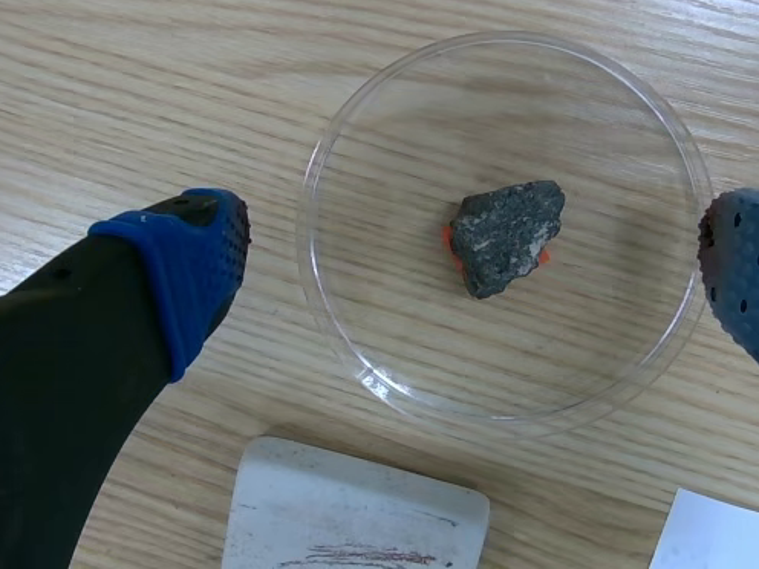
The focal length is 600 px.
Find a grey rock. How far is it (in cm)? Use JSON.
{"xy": [508, 237], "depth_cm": 13.1}
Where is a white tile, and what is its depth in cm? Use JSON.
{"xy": [355, 519], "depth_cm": 14.6}
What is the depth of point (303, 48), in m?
0.146
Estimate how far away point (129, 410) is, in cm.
8.5
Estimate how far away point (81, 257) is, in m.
0.080
